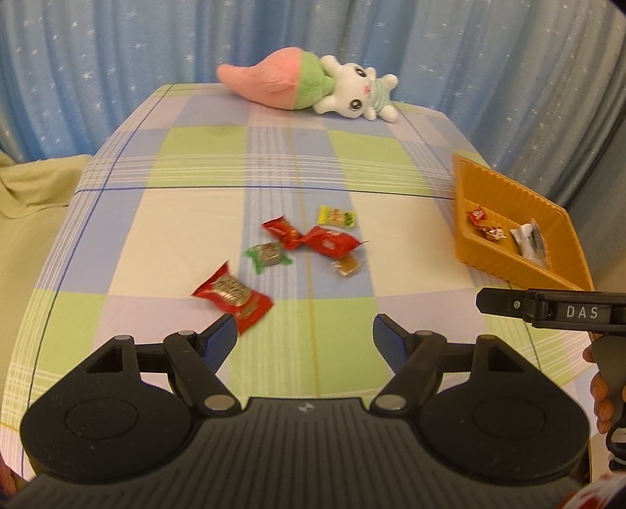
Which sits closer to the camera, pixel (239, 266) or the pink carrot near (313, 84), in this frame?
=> pixel (239, 266)
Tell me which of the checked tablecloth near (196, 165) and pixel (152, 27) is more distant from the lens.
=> pixel (152, 27)
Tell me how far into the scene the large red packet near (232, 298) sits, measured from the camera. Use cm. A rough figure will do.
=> 26
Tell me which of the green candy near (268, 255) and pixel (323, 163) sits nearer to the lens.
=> green candy near (268, 255)
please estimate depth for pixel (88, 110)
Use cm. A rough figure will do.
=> 66
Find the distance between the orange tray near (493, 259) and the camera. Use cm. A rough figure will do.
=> 32
